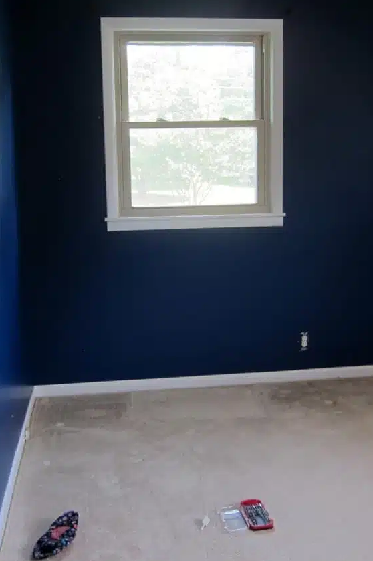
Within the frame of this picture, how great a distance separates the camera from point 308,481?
2.81m

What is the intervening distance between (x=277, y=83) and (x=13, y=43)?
5.21 feet

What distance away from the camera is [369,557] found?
88.6 inches

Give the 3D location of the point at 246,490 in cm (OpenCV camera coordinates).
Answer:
(26, 91, 273)

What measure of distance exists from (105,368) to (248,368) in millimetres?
926

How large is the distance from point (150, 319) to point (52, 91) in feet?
4.96

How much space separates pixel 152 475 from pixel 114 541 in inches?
20.9

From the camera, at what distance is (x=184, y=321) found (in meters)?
4.06

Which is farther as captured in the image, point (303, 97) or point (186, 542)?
point (303, 97)

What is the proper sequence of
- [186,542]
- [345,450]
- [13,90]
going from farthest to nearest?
[13,90] → [345,450] → [186,542]

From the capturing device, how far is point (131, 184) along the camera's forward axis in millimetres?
3960

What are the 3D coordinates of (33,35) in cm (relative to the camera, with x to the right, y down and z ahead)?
(-90, -144, 375)

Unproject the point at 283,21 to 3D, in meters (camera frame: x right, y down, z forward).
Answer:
(0.60, -1.59, 3.90)

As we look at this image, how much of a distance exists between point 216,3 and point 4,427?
2.74m

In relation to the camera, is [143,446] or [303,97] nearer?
[143,446]

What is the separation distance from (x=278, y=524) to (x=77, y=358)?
191cm

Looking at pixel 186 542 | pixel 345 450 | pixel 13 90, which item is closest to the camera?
pixel 186 542

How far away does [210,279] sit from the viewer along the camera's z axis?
13.3ft

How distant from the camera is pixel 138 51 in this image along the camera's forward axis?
388cm

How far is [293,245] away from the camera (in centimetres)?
410

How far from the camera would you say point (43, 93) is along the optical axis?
149 inches

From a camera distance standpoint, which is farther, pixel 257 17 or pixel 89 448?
pixel 257 17

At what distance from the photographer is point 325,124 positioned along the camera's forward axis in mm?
4028
